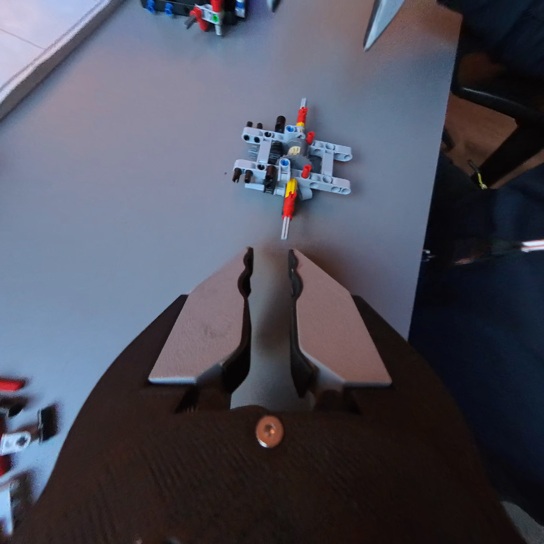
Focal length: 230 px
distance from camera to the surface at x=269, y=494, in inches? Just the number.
1.6
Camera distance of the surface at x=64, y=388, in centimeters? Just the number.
12.8
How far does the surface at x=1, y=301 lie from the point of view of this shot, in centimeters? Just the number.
13.5
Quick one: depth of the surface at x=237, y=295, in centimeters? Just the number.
9.4
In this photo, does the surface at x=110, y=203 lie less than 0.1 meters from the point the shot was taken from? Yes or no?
no
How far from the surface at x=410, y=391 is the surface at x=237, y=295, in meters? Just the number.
0.065
